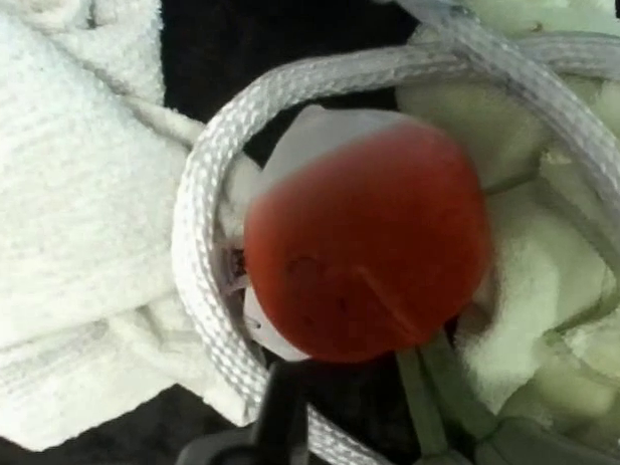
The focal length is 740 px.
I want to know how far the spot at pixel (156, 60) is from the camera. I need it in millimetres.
About 258 millimetres.
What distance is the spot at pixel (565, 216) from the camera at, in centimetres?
About 23.0 centimetres from the camera.
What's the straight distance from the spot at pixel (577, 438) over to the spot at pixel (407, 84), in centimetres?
Looks like 13.5 centimetres.
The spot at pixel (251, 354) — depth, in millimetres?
259 millimetres, roughly.
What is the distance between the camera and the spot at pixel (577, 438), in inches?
Approximately 9.4 inches.
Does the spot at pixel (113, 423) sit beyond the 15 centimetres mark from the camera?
yes
